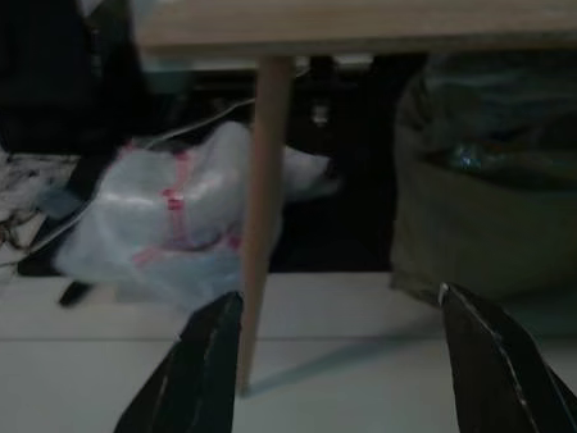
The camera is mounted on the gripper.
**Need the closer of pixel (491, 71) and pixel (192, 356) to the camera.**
pixel (192, 356)

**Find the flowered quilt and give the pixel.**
can't see any flowered quilt

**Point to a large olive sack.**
(541, 177)

